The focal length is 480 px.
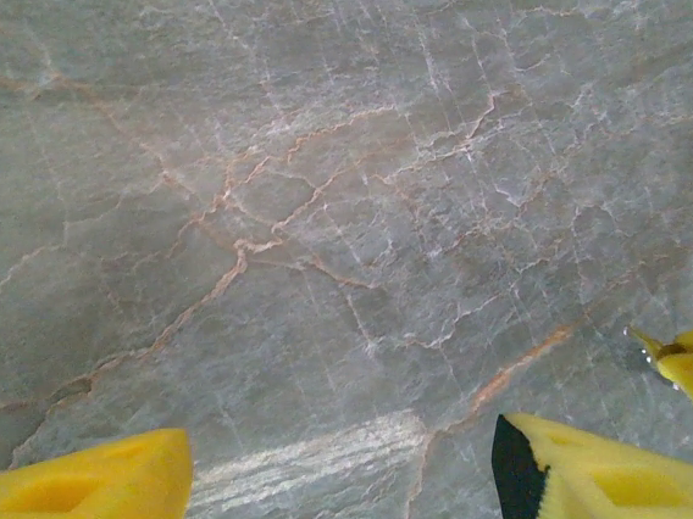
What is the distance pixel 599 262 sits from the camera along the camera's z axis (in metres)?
0.20

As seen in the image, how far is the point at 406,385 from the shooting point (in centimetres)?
16.6

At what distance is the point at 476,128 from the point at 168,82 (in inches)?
4.11

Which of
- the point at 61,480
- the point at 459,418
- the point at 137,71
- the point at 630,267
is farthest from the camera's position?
the point at 630,267

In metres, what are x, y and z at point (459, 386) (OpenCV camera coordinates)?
(0.041, 0.046, 0.175)

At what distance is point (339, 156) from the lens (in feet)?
0.50

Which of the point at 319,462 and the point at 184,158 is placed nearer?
the point at 184,158

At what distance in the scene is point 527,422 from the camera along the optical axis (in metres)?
0.09

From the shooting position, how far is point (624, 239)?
0.677 feet

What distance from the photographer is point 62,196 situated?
0.400 ft

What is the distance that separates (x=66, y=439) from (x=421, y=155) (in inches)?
5.37

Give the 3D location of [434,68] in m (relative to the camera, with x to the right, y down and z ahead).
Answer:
(0.030, -0.066, 0.165)

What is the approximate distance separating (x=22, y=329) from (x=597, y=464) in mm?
130

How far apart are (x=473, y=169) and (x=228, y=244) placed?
9.1 cm

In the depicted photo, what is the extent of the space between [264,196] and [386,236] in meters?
0.04

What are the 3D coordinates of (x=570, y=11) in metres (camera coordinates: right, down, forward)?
(0.088, -0.097, 0.189)

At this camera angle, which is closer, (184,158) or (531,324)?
(184,158)

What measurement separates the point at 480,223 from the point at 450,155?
27mm

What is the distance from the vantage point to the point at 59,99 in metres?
0.12

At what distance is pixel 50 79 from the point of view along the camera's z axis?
12.0cm

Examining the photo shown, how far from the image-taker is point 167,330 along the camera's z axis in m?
0.13

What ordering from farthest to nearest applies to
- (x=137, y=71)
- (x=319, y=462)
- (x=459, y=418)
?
(x=459, y=418), (x=319, y=462), (x=137, y=71)

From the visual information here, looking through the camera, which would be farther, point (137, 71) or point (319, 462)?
point (319, 462)
